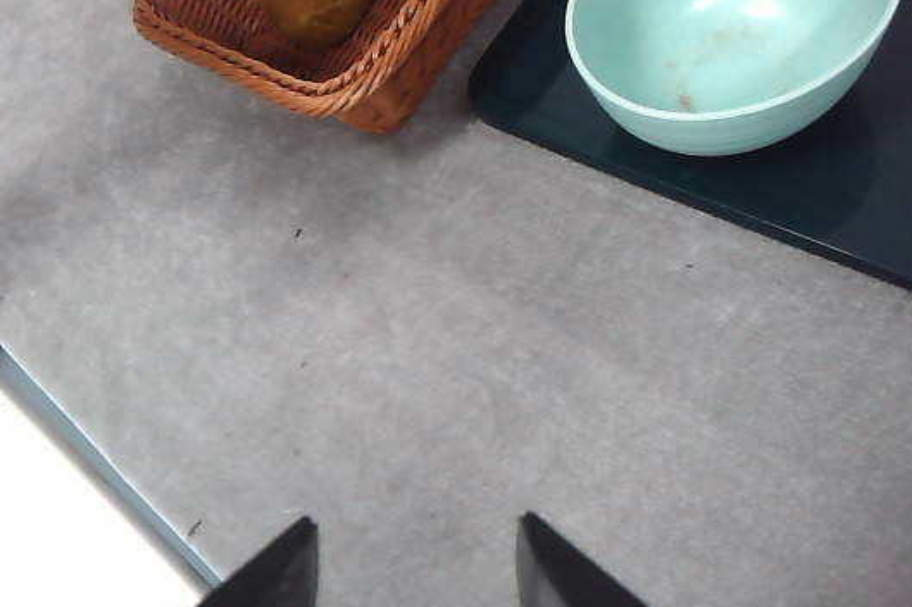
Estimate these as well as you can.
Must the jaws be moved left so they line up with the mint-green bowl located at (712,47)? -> No.
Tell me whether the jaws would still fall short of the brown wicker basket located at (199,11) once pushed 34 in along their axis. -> No.
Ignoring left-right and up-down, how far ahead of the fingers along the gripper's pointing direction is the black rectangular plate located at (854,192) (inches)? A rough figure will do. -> Roughly 8 in.
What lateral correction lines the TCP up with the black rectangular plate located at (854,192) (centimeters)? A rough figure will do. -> Maybe 17 cm to the right.
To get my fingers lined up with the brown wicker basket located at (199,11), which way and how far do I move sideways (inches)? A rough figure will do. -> That's 5 in to the left.
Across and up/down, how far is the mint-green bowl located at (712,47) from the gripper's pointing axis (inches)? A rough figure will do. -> Shift 5 in to the right and 3 in up.
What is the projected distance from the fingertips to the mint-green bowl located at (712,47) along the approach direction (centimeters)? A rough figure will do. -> 27 cm more.
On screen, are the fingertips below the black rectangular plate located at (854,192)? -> Yes.
